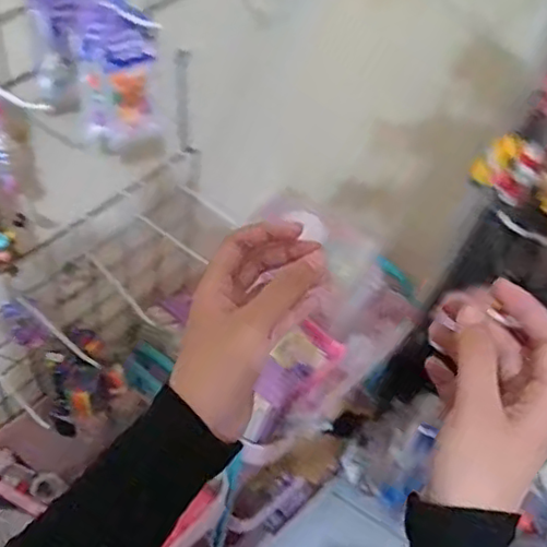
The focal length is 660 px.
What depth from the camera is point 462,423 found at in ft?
1.13

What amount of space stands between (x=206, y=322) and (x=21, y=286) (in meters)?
0.43

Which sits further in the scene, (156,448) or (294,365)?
(294,365)

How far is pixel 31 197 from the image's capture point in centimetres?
66.7

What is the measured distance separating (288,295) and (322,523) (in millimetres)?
1087

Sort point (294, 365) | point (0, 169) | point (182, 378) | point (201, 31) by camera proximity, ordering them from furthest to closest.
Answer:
point (294, 365) → point (201, 31) → point (0, 169) → point (182, 378)

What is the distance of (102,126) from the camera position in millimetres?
545

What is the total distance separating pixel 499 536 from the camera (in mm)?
337

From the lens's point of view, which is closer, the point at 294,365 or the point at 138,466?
the point at 138,466

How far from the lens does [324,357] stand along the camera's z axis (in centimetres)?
100.1

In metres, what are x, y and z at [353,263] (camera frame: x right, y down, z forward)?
(0.118, -0.010, 1.053)

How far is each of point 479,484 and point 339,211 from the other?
0.83 m

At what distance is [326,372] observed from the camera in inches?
39.54

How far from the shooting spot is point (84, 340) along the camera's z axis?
813 mm

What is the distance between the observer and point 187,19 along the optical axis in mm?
774

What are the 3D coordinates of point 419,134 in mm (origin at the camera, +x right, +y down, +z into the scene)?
(204, -191, 1034)

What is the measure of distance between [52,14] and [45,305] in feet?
1.17

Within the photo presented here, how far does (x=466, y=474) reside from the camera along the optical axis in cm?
33.6

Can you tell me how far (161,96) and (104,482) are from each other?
0.51m

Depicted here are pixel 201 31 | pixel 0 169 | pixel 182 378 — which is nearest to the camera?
pixel 182 378

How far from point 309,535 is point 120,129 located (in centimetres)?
105.3

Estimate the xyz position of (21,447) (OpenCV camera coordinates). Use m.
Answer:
(-0.346, 0.237, 0.847)

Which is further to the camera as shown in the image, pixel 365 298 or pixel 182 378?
pixel 365 298
